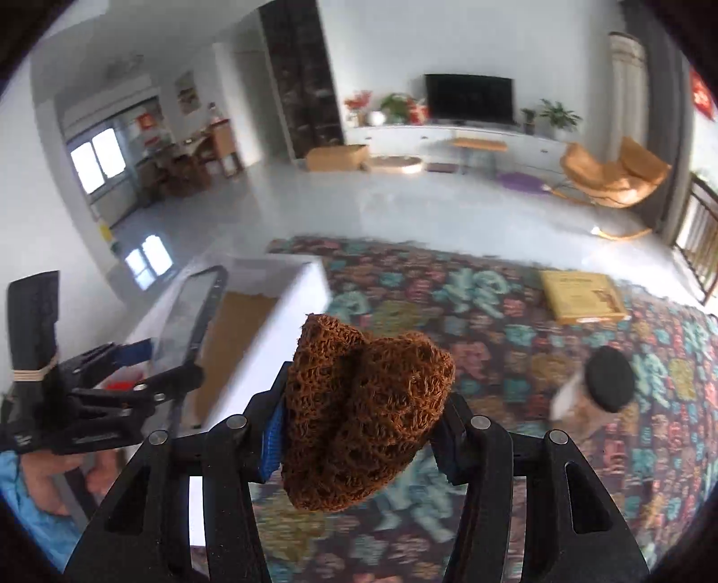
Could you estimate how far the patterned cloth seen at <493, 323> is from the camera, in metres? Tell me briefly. In camera coordinates, the patterned cloth seen at <493, 323> has a depth of 0.418 m.
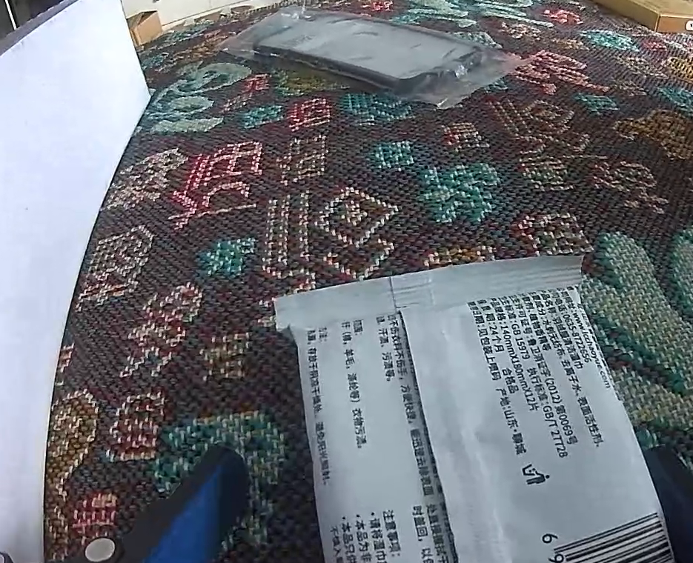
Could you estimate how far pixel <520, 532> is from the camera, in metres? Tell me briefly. In camera coordinates, pixel <520, 532> has a depth of 0.073 m.
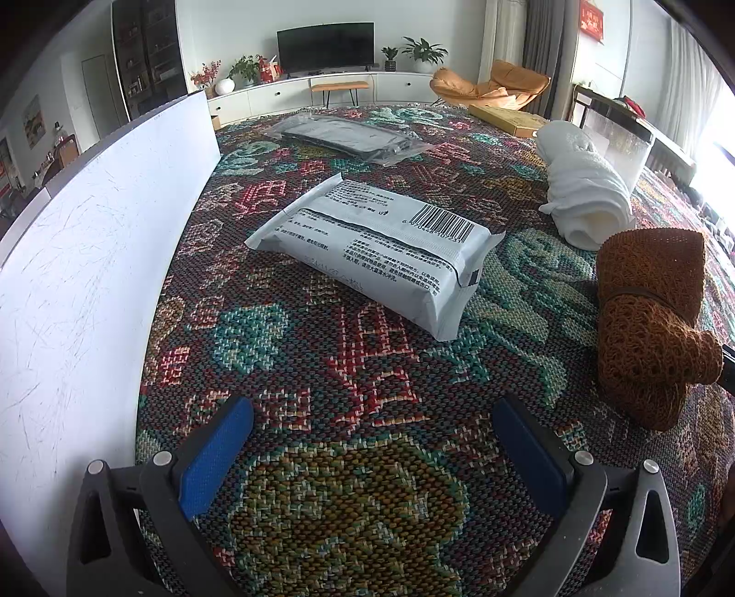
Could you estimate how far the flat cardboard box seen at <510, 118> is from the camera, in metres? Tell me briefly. In camera coordinates, the flat cardboard box seen at <510, 118> has a depth of 0.353 m.
